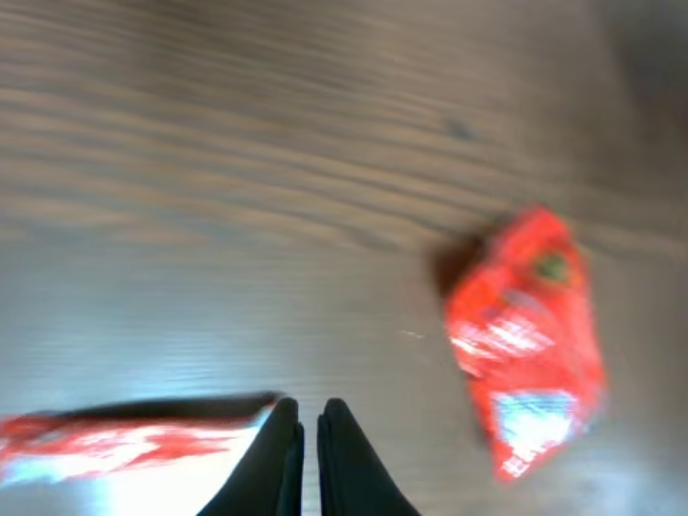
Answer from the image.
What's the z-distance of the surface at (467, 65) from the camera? Approx. 29.2 cm.
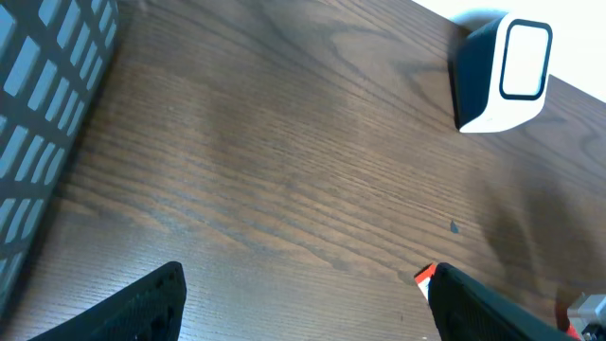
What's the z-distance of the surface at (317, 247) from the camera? Approx. 31.6 cm.
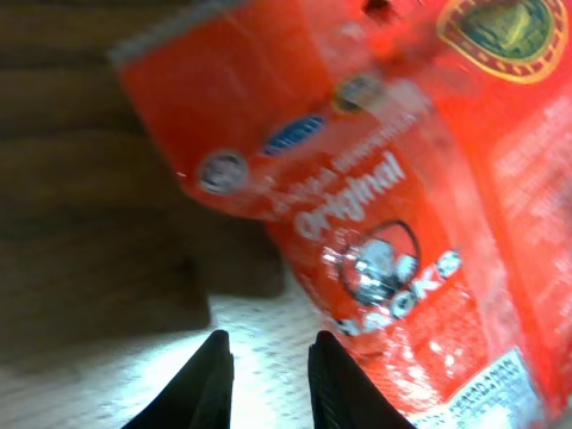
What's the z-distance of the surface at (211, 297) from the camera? Approx. 10.1 cm.
